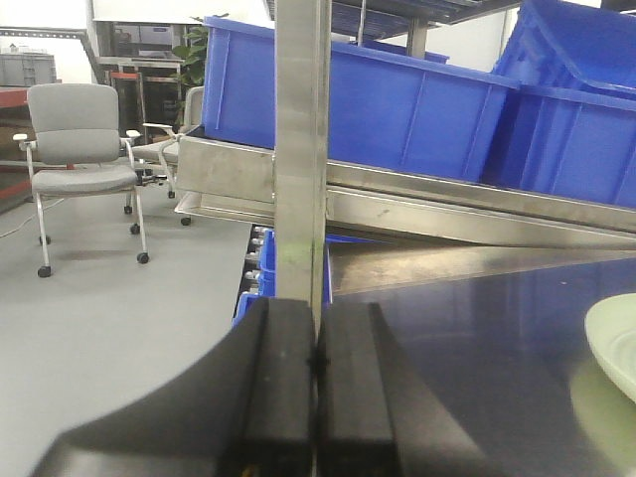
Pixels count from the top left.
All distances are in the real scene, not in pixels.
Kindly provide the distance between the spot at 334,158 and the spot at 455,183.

Somewhere around 0.184m.

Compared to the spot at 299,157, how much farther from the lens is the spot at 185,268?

By about 1.934m.

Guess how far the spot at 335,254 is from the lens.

It's 0.612m away.

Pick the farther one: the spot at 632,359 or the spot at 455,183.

The spot at 455,183, I'd say.

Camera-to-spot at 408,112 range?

Maybe 0.738m.

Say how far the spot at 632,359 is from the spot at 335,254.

Straight line: 0.321m.

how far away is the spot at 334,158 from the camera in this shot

About 0.745m from the camera.

